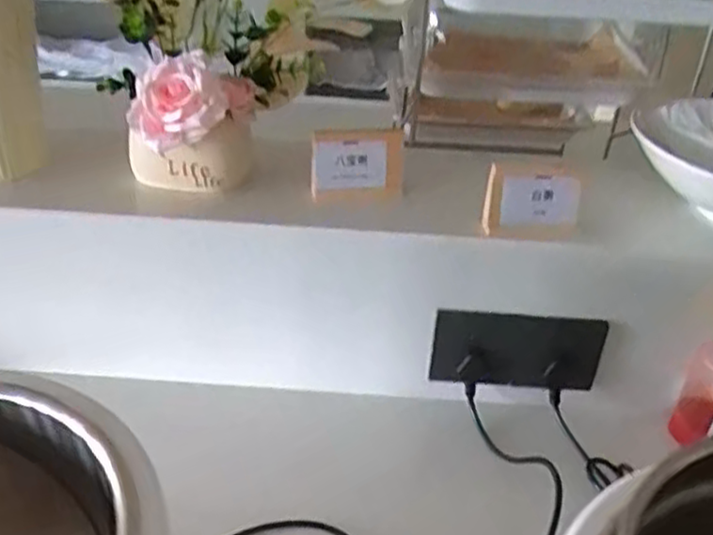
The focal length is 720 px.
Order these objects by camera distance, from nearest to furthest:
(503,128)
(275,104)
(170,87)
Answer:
(170,87) → (275,104) → (503,128)

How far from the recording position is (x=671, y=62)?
0.862m

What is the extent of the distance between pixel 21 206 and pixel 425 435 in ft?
1.589

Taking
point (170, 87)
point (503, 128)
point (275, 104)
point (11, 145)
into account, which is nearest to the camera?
point (170, 87)

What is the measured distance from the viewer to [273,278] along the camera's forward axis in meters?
0.742

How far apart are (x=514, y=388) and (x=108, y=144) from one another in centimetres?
49.2

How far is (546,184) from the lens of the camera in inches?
26.62

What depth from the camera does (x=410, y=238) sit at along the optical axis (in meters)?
0.702

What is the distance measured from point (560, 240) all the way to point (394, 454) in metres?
0.313

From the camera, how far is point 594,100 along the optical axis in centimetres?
114.7

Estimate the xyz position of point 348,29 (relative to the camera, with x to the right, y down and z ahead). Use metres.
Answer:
(-0.009, -0.257, 0.777)

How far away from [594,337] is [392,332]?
211mm

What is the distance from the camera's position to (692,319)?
0.734 metres

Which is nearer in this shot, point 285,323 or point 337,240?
point 337,240

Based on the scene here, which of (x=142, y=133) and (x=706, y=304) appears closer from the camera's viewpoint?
(x=142, y=133)

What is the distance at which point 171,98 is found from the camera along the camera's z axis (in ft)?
2.160

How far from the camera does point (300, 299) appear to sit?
30.07 inches

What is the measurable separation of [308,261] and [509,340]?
0.220 meters

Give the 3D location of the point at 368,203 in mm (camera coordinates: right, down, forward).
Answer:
(13, -68, 764)

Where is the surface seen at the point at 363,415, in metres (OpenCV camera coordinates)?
(0.008, 0.170, 0.826)

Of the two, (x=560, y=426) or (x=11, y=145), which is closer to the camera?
(x=560, y=426)

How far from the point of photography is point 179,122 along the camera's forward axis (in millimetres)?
645

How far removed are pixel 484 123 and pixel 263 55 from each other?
0.494 metres
